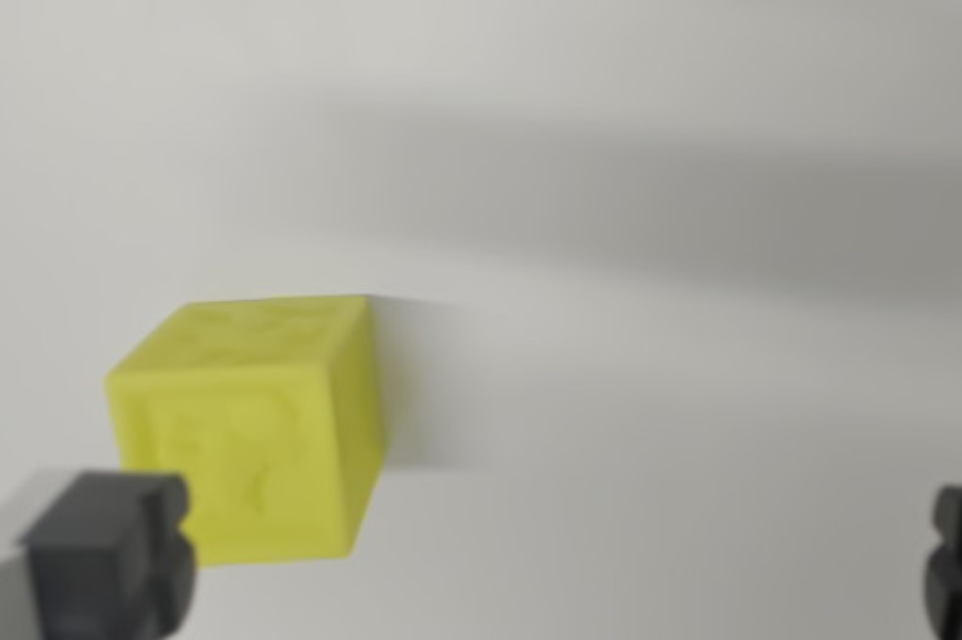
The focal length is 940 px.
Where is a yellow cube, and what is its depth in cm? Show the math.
Pixel: (246, 397)
Endpoints: (118, 441), (378, 421)
Size in the image = √((378 - 118)² + (441 - 421)²) = 261 px
True size ≈ 6.7 cm
Depth = focal length × true size / size in the image = 940 × 6.7 / 261 = 24.1 cm
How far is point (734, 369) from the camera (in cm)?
27.5
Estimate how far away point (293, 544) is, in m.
0.23
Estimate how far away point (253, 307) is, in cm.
26.3
